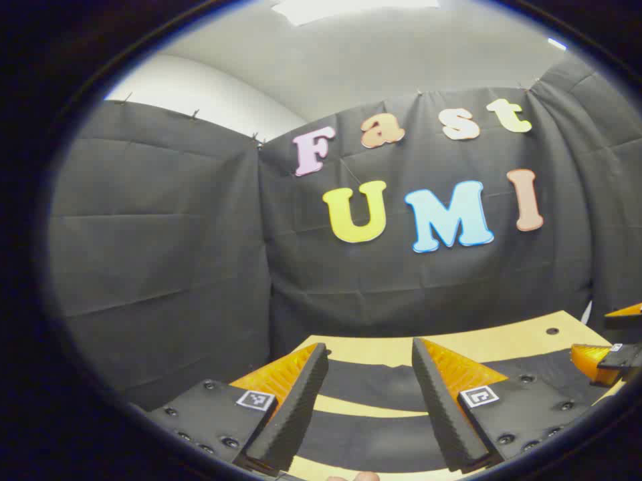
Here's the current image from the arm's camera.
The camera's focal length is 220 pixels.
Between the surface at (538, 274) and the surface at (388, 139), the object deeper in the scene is the surface at (388, 139).
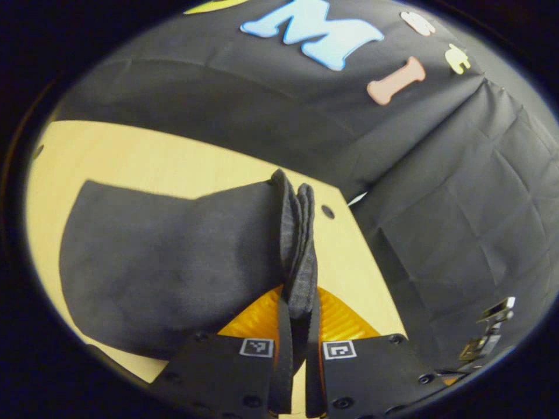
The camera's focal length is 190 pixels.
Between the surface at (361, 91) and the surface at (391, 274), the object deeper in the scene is the surface at (391, 274).
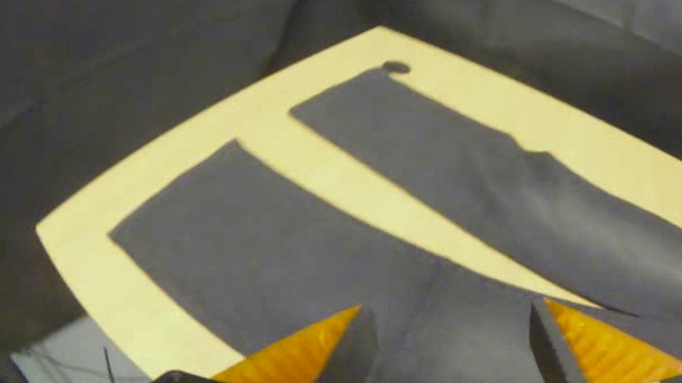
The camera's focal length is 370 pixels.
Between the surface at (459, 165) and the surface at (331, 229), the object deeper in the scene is the surface at (459, 165).
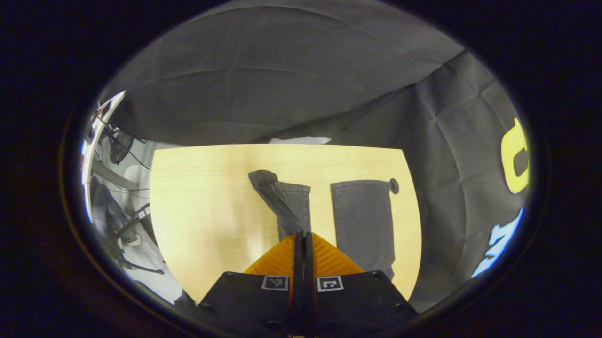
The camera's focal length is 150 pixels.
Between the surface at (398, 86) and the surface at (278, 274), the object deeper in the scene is the surface at (398, 86).
